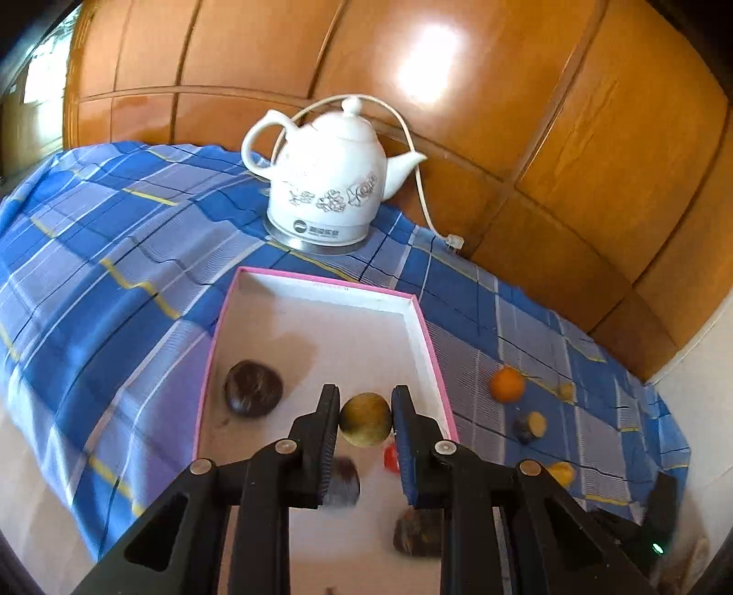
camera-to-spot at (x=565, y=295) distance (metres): 0.49
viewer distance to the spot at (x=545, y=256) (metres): 0.46
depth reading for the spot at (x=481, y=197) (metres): 0.44
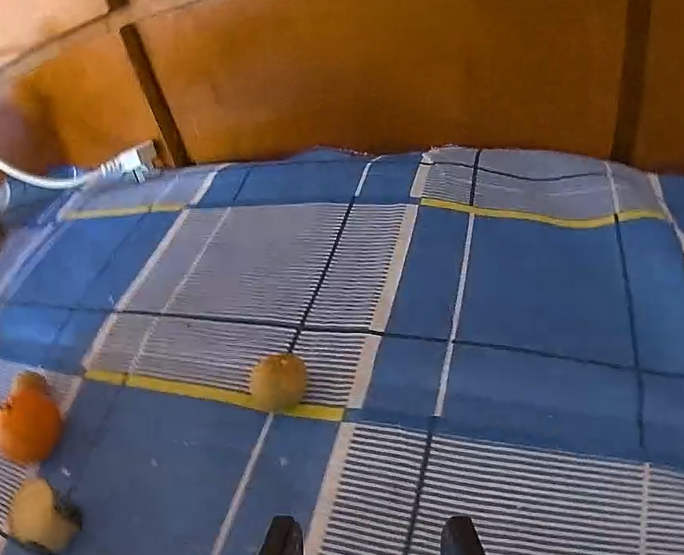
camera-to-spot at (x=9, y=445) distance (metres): 0.21
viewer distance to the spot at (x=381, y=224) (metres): 0.31
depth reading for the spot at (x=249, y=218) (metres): 0.35
